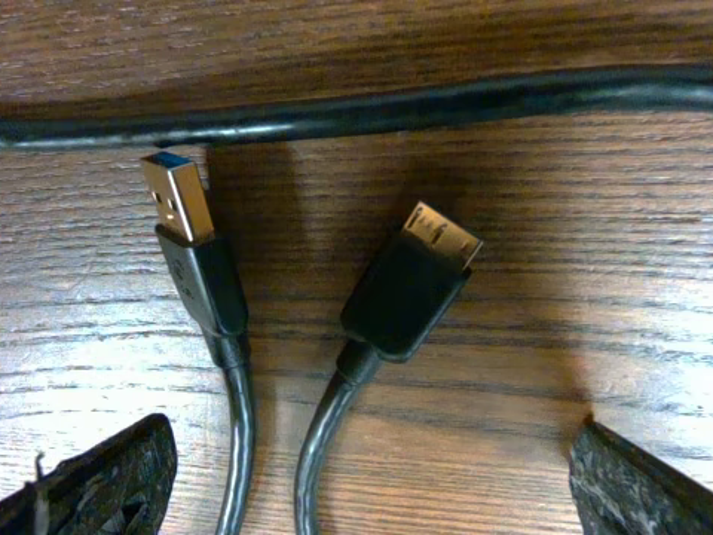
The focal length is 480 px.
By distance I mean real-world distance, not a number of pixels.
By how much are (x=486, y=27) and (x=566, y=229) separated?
0.04 metres

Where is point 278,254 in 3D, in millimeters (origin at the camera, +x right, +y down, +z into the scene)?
(-15, -2, 91)

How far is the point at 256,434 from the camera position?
109mm

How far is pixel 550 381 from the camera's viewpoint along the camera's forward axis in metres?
0.09

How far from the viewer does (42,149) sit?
3.49 inches

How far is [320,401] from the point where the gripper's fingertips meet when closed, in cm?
1.5

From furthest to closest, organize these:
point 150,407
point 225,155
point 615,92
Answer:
point 150,407
point 225,155
point 615,92

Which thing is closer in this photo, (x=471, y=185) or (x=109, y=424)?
(x=471, y=185)

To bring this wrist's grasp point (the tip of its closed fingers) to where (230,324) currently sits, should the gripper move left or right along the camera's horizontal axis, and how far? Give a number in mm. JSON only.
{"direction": "left", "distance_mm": 26}

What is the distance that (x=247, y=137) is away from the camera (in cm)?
7.9

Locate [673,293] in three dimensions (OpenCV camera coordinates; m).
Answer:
(0.054, 0.004, 0.080)

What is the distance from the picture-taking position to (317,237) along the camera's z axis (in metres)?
0.09

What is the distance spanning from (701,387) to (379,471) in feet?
0.22

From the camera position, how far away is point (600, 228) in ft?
0.26

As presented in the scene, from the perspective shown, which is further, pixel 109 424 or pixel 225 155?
pixel 109 424

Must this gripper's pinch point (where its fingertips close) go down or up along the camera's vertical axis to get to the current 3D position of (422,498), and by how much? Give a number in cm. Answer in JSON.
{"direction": "down", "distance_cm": 1.8}

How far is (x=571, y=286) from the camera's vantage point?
83mm

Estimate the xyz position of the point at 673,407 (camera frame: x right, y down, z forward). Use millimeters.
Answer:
(60, 26, 88)

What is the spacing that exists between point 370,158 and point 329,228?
0.048 feet

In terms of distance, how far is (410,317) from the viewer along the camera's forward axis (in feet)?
0.26

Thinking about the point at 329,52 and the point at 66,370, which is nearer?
the point at 329,52

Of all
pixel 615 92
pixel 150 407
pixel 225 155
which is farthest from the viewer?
pixel 150 407

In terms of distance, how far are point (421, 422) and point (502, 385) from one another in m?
0.02

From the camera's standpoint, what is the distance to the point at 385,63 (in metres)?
0.07

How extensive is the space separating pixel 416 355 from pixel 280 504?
0.183ft

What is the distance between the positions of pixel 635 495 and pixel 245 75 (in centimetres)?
9.0

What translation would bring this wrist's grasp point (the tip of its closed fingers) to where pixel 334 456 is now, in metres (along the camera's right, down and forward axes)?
(-0.009, 0.008, 0.014)
